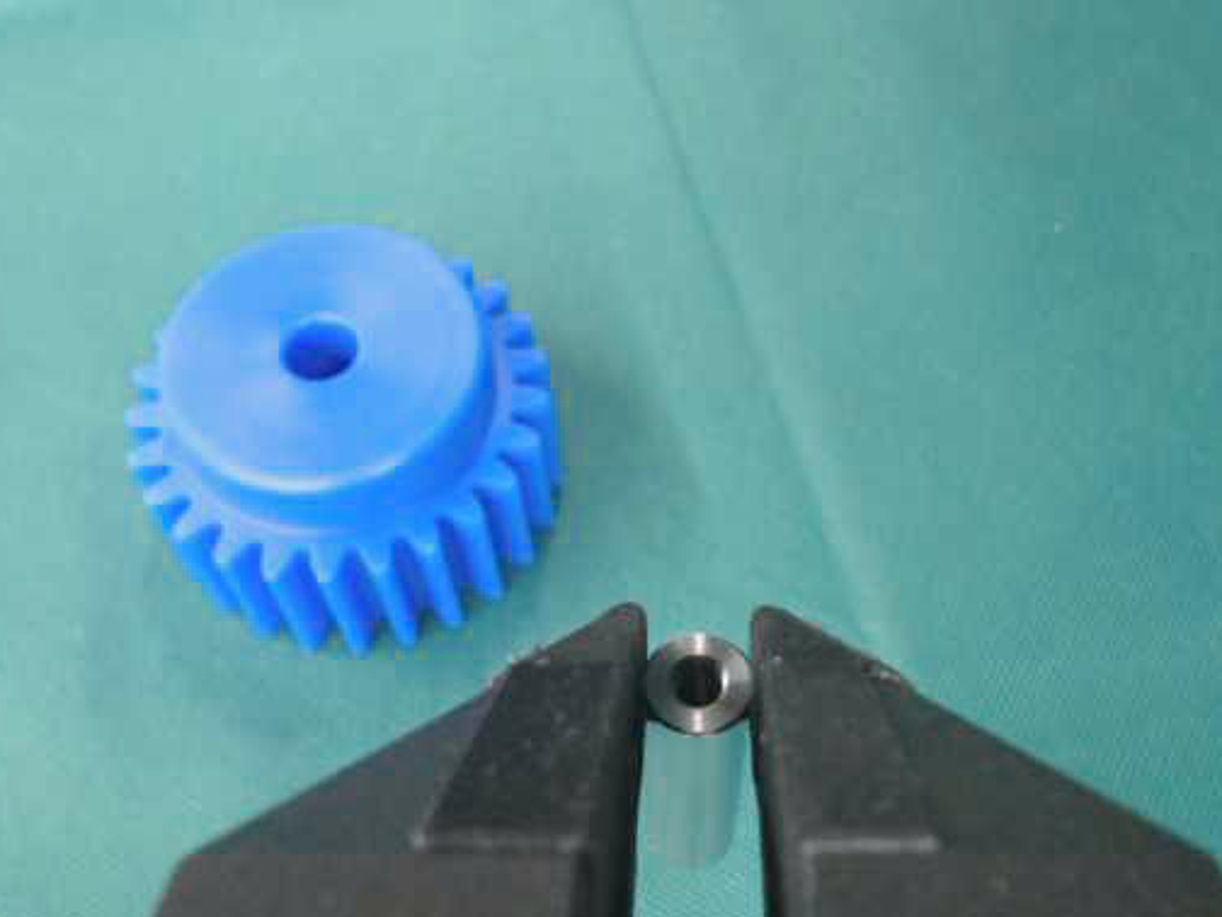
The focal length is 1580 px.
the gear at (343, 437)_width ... 7.8 cm
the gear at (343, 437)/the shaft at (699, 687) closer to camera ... the shaft
